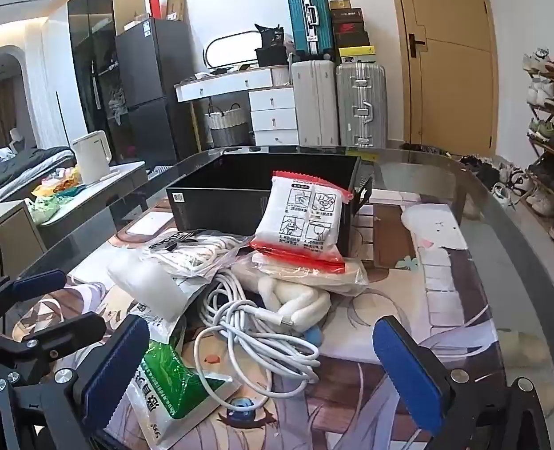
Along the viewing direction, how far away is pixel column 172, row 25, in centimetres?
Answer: 185.5 centimetres.
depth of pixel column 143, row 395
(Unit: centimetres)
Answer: 12.7 centimetres.
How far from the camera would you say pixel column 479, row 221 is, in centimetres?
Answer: 29.3 centimetres.
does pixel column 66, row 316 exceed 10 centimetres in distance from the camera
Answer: Yes.
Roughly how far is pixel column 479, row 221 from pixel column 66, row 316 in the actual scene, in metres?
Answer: 0.498 metres.
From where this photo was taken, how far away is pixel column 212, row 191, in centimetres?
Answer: 23.4 centimetres.
